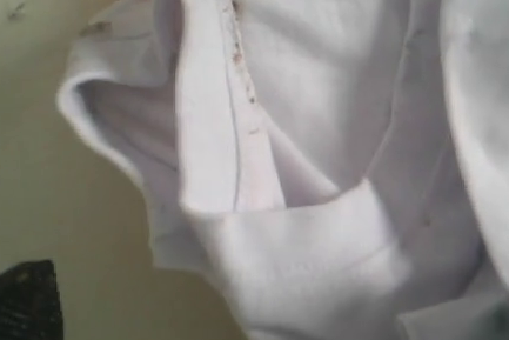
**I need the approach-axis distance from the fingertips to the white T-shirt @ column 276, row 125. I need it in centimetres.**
It's 4.9 cm.

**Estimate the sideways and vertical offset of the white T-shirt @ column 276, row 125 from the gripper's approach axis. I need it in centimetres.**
It's 0.3 cm left and 2.1 cm up in the gripper's frame.

